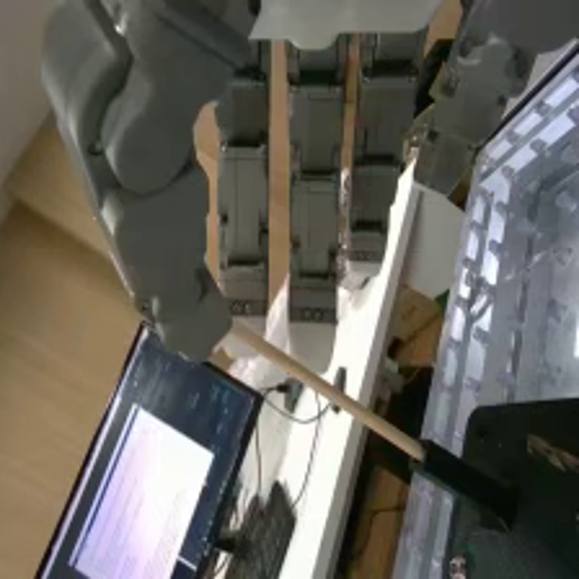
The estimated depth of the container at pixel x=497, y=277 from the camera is 0.23 meters.
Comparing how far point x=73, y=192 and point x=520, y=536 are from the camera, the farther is point x=73, y=192.
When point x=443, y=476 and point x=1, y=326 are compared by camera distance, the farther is point x=1, y=326.
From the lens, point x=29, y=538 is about 2.09 meters away.
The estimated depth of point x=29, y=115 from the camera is 2.24 meters.
